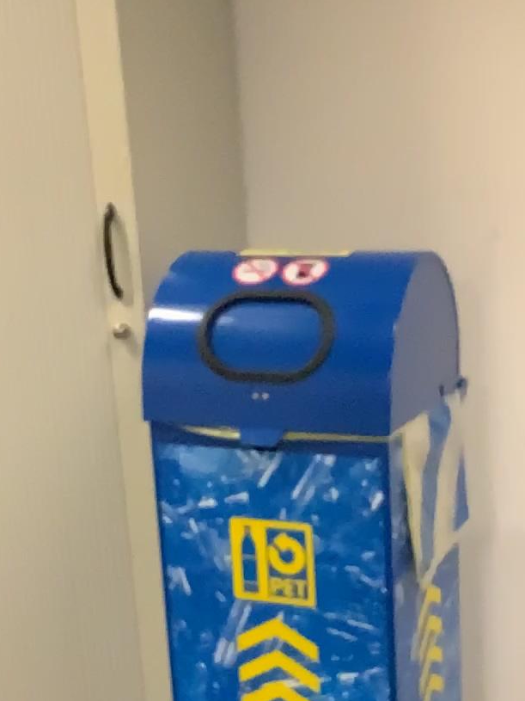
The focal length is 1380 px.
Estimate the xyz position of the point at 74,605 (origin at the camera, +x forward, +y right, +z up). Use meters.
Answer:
(2.43, -0.33, -0.45)

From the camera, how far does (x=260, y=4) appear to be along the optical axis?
8.09 feet

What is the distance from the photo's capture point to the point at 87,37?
2.15m

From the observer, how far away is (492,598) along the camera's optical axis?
2.57 m

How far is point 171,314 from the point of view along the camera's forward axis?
1985 mm

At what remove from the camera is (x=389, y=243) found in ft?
8.11

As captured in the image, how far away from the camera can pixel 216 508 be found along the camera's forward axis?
1993 mm

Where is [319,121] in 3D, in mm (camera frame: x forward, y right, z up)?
(2477, 100, 404)

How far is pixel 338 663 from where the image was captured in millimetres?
1973

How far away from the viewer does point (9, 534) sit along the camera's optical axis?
2441mm

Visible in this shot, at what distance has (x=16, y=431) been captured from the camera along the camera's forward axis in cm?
237
